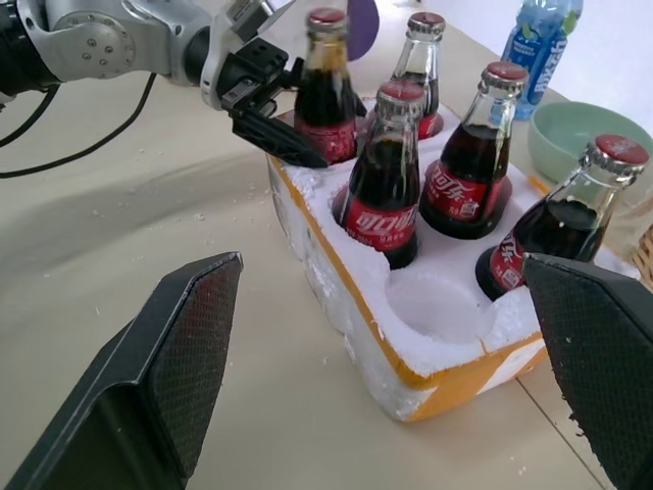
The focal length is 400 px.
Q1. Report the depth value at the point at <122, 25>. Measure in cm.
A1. Approximately 28 cm

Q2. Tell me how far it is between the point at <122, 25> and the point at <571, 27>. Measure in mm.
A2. Approximately 549 mm

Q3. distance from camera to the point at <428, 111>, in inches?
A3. Approximately 14 in

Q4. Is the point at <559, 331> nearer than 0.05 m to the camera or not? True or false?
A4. False

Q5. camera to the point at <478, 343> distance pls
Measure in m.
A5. Approximately 0.22 m

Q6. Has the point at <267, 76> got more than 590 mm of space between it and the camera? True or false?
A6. False

